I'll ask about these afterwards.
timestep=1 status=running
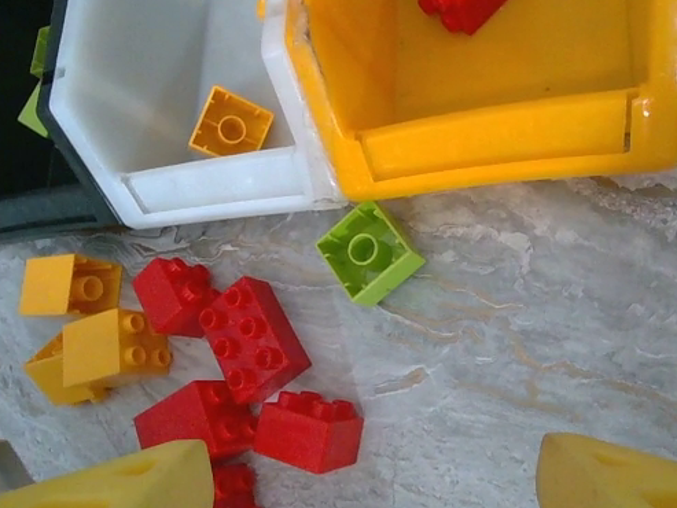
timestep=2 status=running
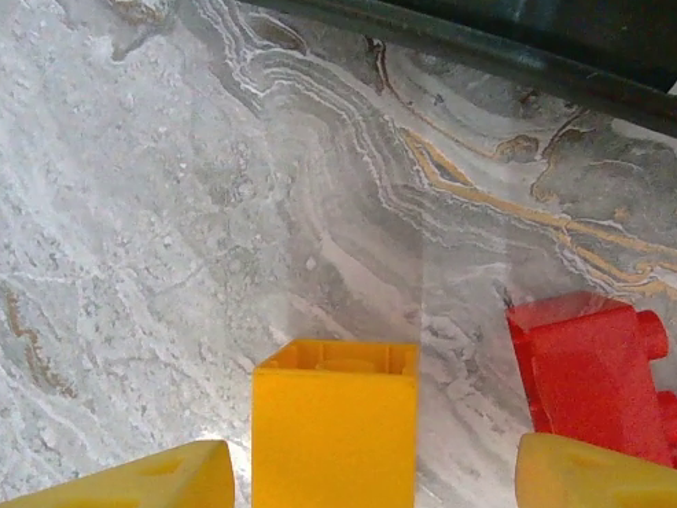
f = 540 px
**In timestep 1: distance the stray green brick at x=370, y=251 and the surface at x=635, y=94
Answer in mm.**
113

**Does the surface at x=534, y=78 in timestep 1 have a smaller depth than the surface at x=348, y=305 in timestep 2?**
No

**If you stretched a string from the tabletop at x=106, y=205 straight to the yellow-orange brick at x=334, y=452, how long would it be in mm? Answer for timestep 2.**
88

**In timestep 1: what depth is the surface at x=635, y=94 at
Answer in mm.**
158

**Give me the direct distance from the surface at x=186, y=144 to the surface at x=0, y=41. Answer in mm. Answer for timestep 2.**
58

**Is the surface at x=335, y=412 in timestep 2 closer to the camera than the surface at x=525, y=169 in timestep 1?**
Yes

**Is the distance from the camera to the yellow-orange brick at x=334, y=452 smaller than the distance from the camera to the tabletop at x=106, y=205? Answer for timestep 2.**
Yes

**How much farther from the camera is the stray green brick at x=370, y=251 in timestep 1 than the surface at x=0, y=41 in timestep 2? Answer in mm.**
80

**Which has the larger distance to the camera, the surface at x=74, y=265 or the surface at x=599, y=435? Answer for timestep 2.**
surface at x=74, y=265

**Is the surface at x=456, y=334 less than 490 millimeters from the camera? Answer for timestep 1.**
Yes

